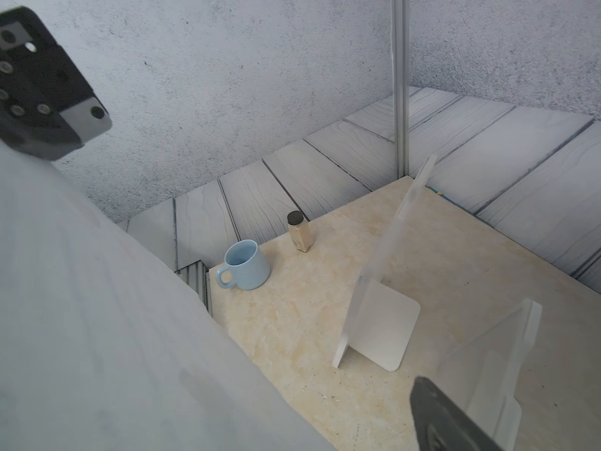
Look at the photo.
Looking at the surface at <441, 54> and the surface at <589, 96>, the camera sits closer to the surface at <589, 96>.
The z-distance from the camera to the surface at <348, 136> is 759 mm.
Of the two, the surface at <160, 420> and the surface at <302, 295>, the farther is the surface at <302, 295>.
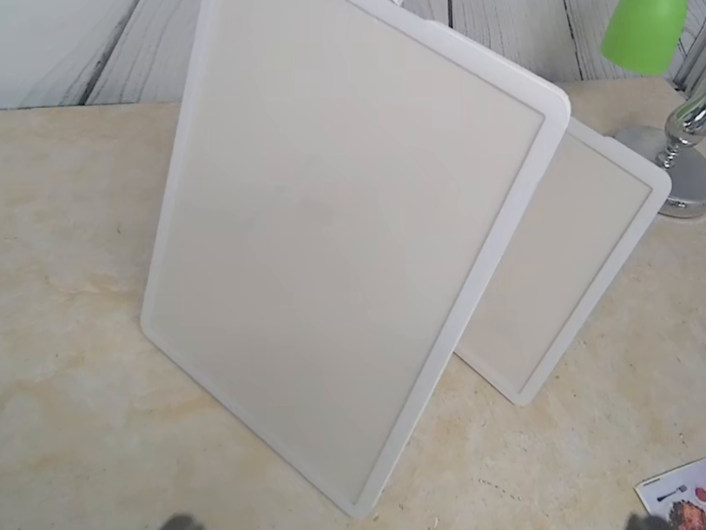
Looking at the surface at <544, 113> and the surface at <153, 419>, the camera sits closer to the surface at <544, 113>.
The z-distance from the camera to the surface at <461, 359> is 504 mm.
Of the two, the surface at <206, 253> and the surface at <260, 47>, the farther is the surface at <206, 253>.
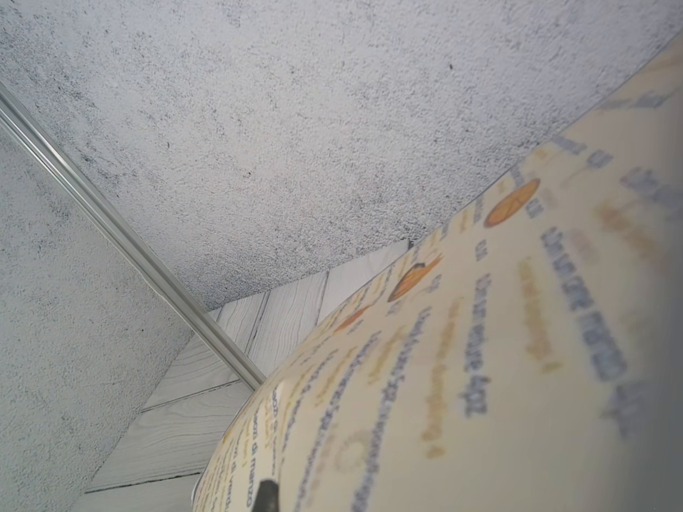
Looking at the surface at <135, 218> and the surface at <66, 181>, the camera sits closer to the surface at <66, 181>.
The z-distance from the camera to the surface at <295, 306> is 573 mm.
